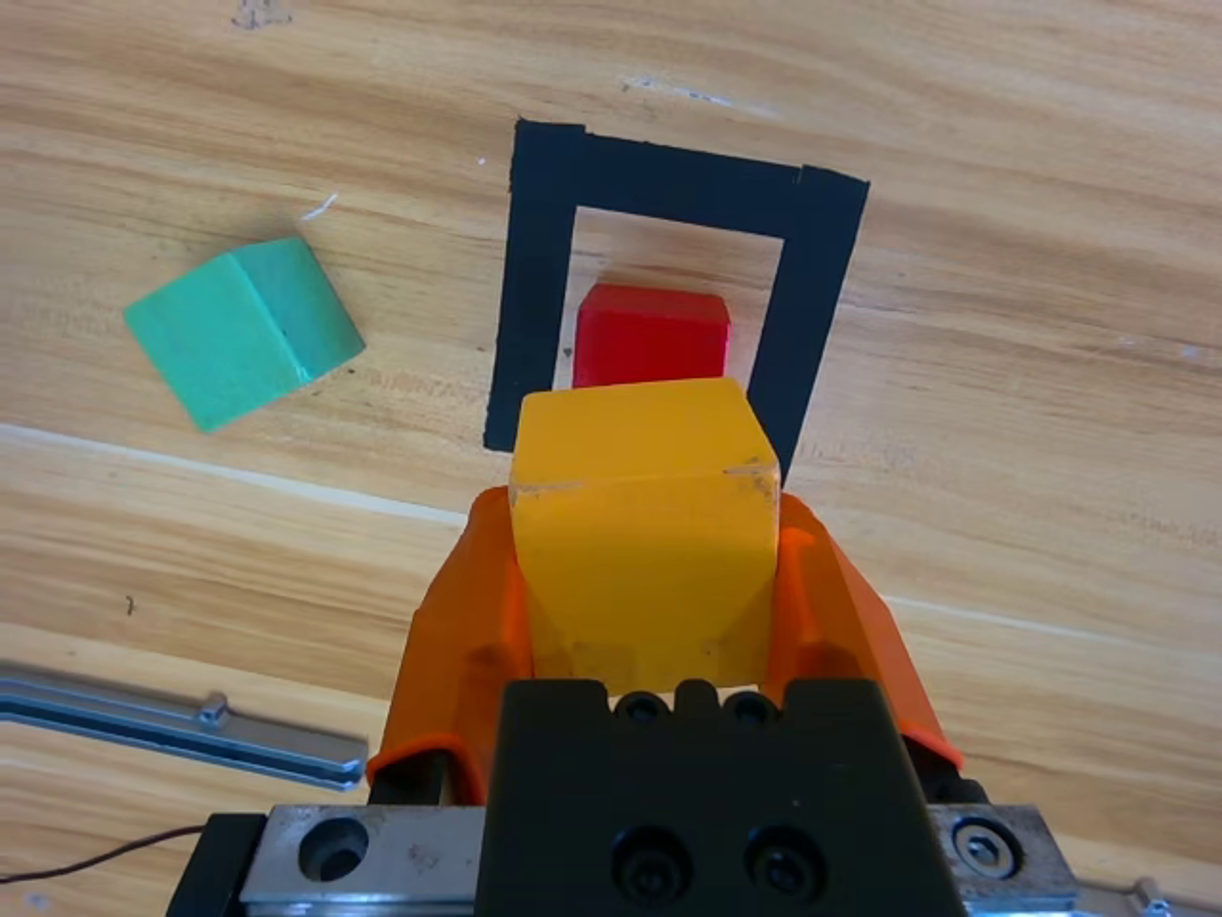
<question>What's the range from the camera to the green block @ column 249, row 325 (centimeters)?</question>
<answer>20.4</answer>
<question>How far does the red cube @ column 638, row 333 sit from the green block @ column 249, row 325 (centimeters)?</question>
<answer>10.7</answer>
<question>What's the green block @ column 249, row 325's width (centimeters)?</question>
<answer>5.5</answer>
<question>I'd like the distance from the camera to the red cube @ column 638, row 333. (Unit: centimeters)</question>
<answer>19.5</answer>
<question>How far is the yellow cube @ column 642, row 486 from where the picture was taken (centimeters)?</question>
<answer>10.9</answer>
